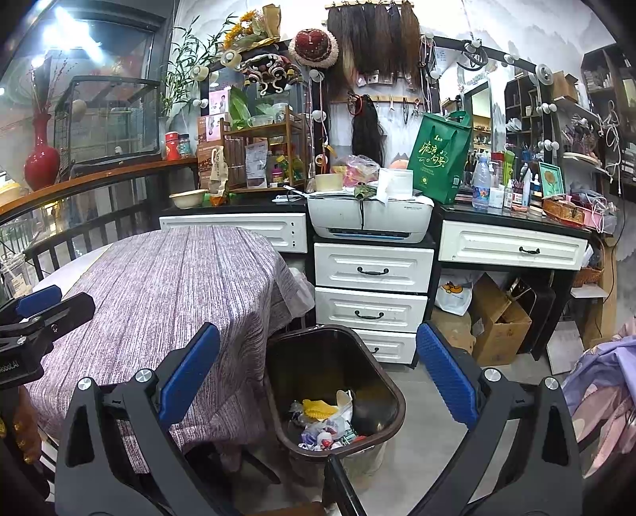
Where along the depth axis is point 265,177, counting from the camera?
Approximately 104.9cm
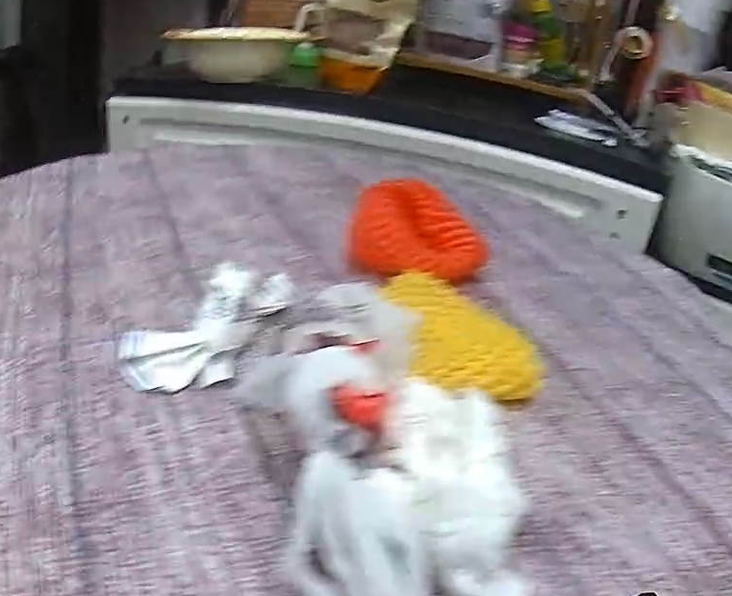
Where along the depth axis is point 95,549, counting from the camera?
Approximately 17.3cm
